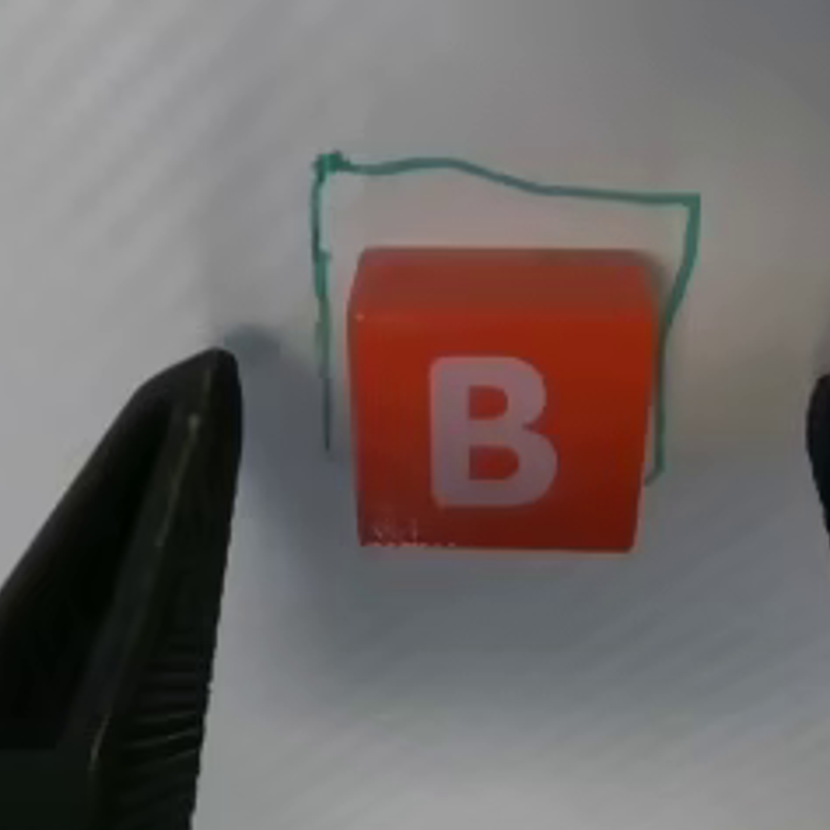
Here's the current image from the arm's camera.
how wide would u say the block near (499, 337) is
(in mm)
Approximately 30 mm.
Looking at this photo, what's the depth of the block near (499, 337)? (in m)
I'd say 0.110 m.
